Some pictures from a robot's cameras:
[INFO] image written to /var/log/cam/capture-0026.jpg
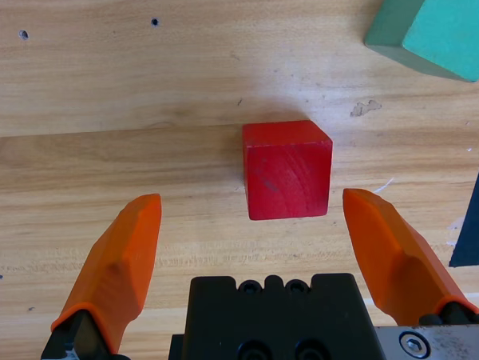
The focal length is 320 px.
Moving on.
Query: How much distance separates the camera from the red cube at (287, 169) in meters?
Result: around 0.147 m
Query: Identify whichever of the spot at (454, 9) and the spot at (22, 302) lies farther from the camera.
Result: the spot at (22, 302)
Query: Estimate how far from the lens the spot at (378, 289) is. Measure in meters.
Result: around 0.109 m
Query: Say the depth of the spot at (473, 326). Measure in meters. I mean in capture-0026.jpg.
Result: around 0.073 m
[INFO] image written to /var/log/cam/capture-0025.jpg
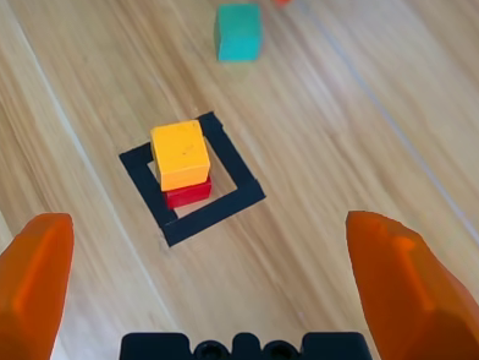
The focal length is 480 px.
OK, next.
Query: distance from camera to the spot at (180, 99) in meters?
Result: around 0.480 m
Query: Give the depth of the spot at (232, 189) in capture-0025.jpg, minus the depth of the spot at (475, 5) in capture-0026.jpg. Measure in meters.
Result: 0.329 m
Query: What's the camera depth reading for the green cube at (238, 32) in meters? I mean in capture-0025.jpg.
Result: around 0.468 m
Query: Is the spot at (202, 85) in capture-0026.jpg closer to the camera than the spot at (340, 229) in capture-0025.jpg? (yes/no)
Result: yes
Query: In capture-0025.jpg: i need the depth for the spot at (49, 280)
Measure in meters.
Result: around 0.110 m
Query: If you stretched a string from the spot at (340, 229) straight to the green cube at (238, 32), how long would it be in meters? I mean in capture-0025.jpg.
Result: around 0.210 m
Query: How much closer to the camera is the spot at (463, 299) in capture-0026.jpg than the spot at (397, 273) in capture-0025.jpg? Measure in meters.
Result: 0.035 m
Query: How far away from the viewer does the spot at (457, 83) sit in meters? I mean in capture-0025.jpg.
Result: around 0.530 m
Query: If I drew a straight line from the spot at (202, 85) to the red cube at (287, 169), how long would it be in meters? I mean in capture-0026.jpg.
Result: around 0.067 m
